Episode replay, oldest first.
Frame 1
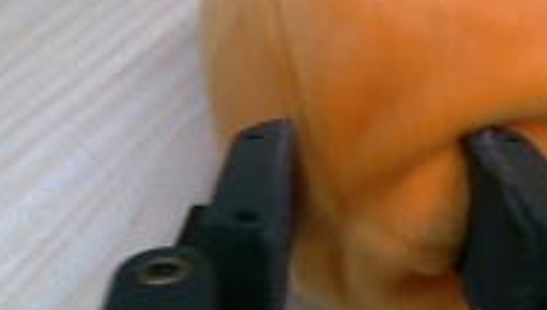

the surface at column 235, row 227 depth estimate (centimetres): 7.4
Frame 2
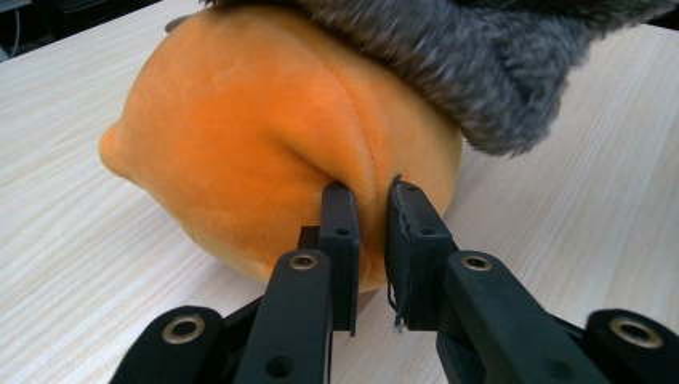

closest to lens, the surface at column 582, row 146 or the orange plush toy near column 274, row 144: orange plush toy near column 274, row 144
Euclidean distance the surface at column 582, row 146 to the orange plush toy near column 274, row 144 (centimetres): 22.0
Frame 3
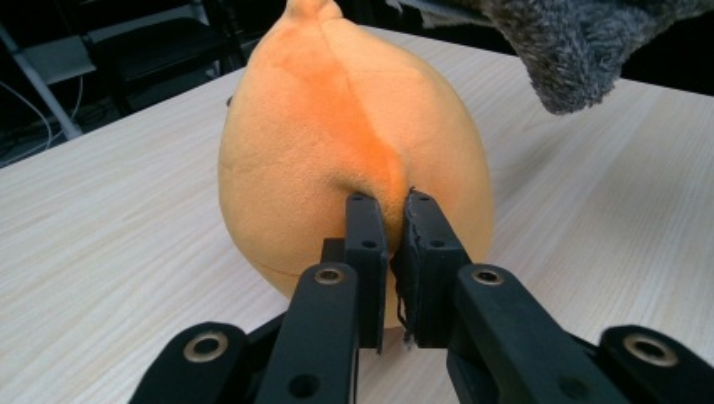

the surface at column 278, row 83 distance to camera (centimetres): 10.2
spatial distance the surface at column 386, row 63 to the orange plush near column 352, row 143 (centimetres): 3.0
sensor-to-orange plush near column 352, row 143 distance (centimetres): 10.0
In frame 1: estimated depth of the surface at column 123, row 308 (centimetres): 6.5
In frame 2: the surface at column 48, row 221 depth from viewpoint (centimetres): 20.0
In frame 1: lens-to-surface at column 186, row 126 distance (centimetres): 19.5
